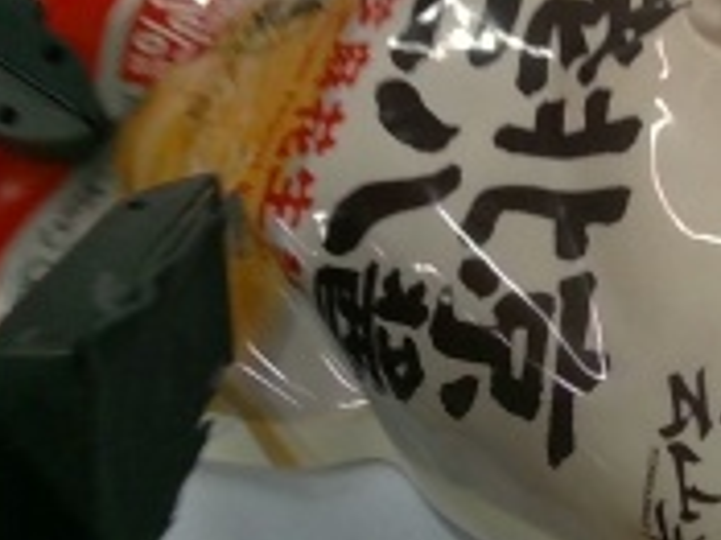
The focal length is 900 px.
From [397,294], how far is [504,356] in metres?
0.014

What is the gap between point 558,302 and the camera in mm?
98

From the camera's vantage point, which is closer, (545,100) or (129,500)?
(129,500)

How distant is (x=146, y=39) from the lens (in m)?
0.148

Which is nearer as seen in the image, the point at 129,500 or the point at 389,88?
the point at 129,500

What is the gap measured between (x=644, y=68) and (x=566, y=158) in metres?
0.014

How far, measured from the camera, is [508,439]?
0.334 feet

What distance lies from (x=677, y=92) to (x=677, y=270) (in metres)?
0.020

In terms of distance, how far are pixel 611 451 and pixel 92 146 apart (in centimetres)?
9.6

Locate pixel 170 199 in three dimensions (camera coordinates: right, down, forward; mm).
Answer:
(-19, -7, 92)

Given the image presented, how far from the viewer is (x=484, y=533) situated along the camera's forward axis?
0.363 ft

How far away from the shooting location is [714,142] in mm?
95

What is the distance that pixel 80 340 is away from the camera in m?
0.069

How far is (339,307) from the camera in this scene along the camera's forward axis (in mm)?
108

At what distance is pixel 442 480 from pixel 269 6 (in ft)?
0.215

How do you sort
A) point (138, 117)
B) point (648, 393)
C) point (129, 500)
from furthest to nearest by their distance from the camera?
point (138, 117), point (648, 393), point (129, 500)

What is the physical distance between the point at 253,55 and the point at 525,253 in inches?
1.87

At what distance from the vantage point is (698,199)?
0.309 feet

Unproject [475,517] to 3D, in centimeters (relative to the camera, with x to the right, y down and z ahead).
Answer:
(1.4, 3.0, 11.1)

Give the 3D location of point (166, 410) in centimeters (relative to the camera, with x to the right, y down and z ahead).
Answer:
(-1.6, 1.2, 8.0)

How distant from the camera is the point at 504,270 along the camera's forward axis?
99 mm

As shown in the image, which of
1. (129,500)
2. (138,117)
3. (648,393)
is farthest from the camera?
(138,117)

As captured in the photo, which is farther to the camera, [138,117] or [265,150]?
[138,117]
